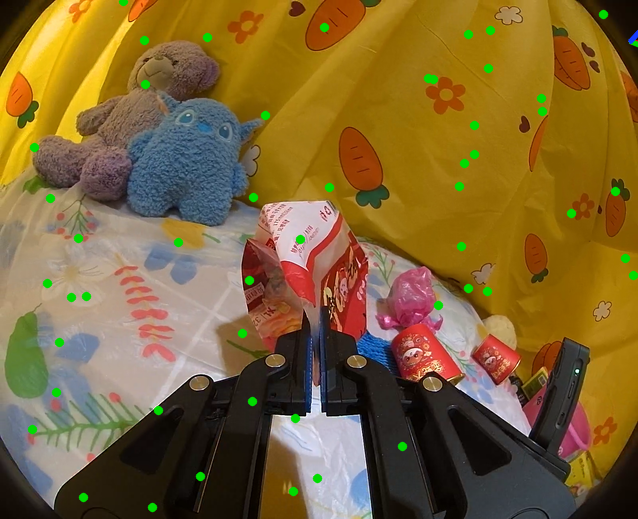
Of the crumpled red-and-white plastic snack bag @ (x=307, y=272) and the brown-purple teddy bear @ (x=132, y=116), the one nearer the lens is the crumpled red-and-white plastic snack bag.
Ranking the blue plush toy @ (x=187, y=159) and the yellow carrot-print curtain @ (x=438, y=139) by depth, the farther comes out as the yellow carrot-print curtain.
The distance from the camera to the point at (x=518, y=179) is 12.3 inches.
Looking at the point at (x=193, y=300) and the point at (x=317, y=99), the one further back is the point at (x=317, y=99).
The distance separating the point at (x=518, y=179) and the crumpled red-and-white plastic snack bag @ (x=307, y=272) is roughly 17.7 inches.
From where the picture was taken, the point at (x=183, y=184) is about 11.4 inches away.
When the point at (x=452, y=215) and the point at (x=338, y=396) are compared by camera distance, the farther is the point at (x=452, y=215).
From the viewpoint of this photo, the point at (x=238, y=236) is 12.9 inches away.
